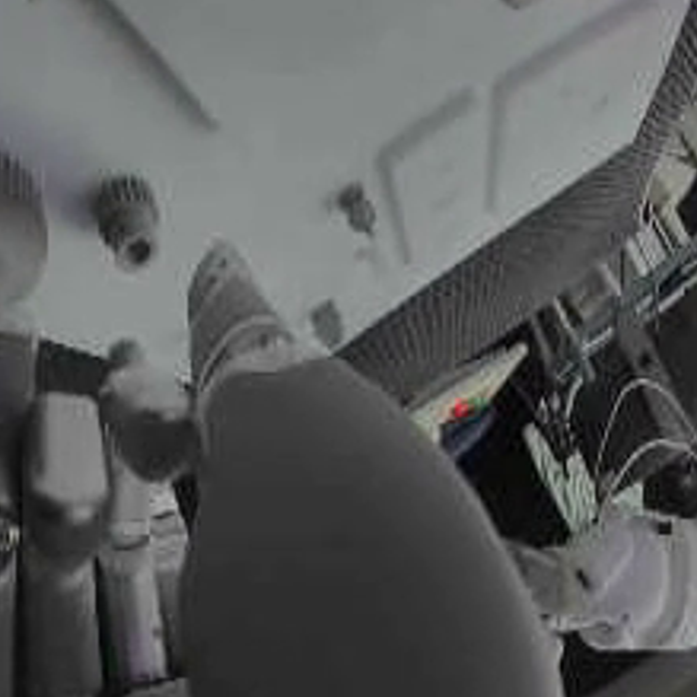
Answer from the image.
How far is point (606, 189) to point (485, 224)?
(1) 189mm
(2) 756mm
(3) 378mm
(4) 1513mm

1

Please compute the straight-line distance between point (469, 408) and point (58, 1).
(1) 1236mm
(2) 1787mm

2

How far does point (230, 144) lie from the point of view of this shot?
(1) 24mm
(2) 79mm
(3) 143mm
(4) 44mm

3

